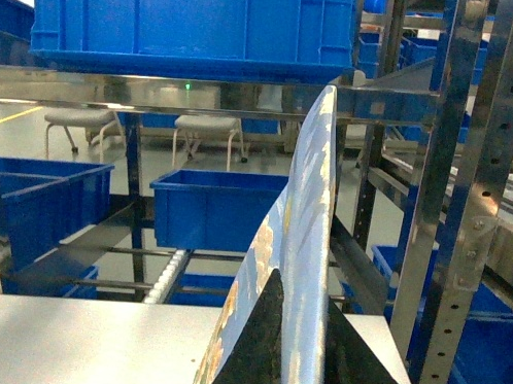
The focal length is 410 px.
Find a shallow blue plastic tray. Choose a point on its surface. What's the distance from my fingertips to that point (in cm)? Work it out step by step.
Where the fingertips would meet: at (293, 278), depth ≈ 10.1 cm
Shallow blue plastic tray: at (228, 4), depth ≈ 50.3 cm
Ahead = object depth - fingertip depth = 50.3 - 10.1 = 40.2 cm
Right of the fingertips ≈ -4.4 cm
Down from the fingertips ≈ -24.4 cm
Distance = √(ahead² + right² + down²) = √(40.2² + (-4.4)² + (-24.4)²) = 47.2 cm
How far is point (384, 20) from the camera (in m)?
1.043
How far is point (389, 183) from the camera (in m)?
1.000
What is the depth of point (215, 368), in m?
0.143
